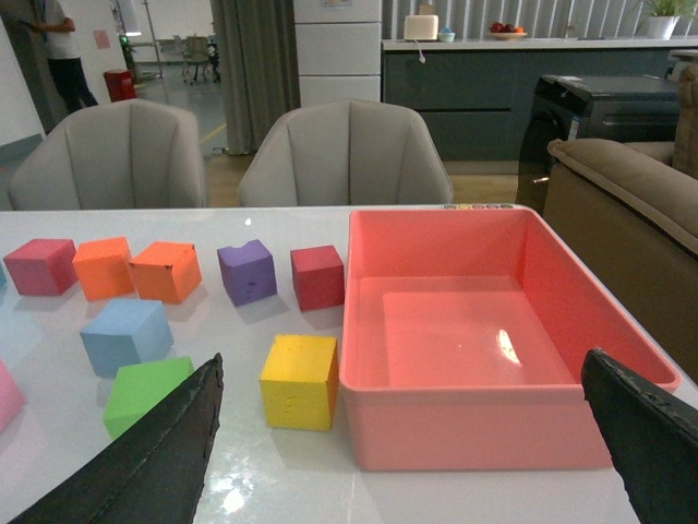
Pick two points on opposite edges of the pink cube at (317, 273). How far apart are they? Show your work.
Actual size ≈ 8.1 cm
Opposite edges: (314, 247), (322, 307)
Size in pixels = sqrt((322 - 314)^2 + (307 - 247)^2) = 61 px
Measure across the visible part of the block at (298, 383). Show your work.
Actual size ≈ 8.5 cm
Opposite edges: (298, 335), (298, 428)
Size in pixels = 428 - 335 = 93 px
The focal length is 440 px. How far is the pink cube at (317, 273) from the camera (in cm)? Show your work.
Distance = focal length * actual size / size in pixels = 440 * 8.1 / 61 = 58.4 cm
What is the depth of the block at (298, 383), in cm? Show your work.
Distance = focal length * actual size / size in pixels = 440 * 8.5 / 93 = 40.2 cm
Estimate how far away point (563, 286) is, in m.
0.48
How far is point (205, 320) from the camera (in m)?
0.56
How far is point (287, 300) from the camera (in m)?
0.59
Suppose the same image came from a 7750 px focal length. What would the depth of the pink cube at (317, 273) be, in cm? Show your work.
Distance = focal length * actual size / size in pixels = 7750 * 8.1 / 61 = 1029.1 cm
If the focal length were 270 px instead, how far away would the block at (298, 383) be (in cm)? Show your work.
Distance = focal length * actual size / size in pixels = 270 * 8.5 / 93 = 24.7 cm
